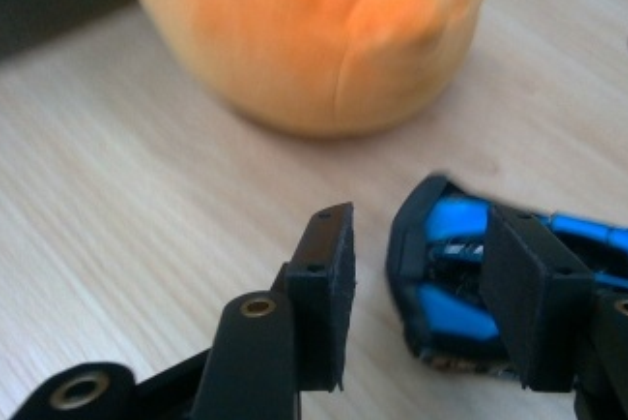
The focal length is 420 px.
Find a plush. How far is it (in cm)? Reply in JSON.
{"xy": [329, 60], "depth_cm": 15.2}
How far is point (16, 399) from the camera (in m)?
0.14
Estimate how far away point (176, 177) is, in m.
0.19
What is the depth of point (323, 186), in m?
0.19
